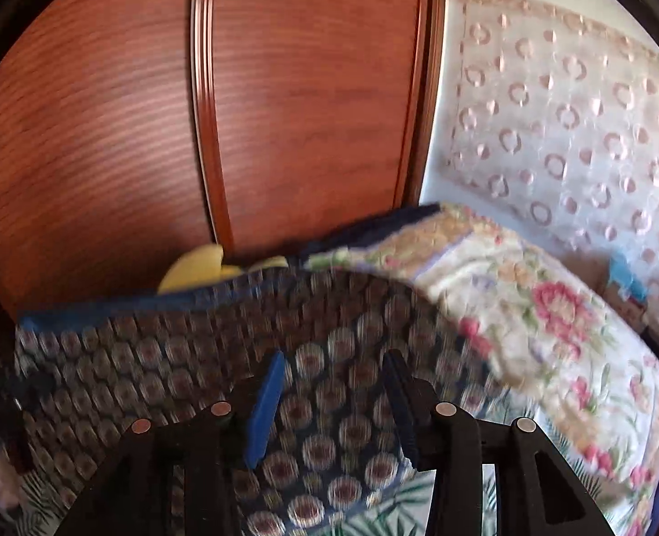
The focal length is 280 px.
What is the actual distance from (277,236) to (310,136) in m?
0.313

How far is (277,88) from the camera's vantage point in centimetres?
58.6

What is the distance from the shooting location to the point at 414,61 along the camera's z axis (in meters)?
0.766

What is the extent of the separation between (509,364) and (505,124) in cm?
120.3

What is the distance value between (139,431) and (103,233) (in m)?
0.656

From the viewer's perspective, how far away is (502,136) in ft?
3.700

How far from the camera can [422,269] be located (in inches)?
30.58

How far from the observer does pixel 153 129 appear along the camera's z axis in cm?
47.0

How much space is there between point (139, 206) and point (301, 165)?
452 millimetres

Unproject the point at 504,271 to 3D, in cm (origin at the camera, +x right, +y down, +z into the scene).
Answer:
(59.4, 0.5, 82.2)

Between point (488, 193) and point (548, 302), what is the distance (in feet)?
2.767

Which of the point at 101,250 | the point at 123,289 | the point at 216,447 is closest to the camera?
the point at 216,447

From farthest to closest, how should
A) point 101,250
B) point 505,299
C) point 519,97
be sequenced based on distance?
point 519,97 > point 505,299 > point 101,250

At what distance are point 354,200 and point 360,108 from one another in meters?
0.328

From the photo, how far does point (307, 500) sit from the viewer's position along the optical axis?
0.498 feet

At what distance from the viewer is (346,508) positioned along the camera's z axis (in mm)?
149

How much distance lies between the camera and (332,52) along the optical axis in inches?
23.76

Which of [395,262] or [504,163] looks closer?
[395,262]

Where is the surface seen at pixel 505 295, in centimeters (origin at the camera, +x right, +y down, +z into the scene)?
(54.0, 7.7, 73.5)

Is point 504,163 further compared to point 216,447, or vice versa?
point 504,163

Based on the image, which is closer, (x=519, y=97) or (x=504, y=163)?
(x=519, y=97)

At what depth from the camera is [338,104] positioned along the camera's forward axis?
2.358ft

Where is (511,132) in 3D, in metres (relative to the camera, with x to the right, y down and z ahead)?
(0.915, -0.705, 1.077)
